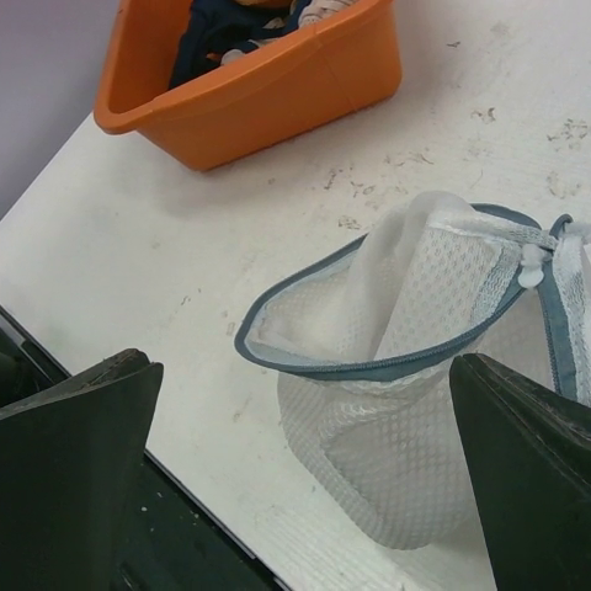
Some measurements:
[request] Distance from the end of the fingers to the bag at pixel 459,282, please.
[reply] 64 mm
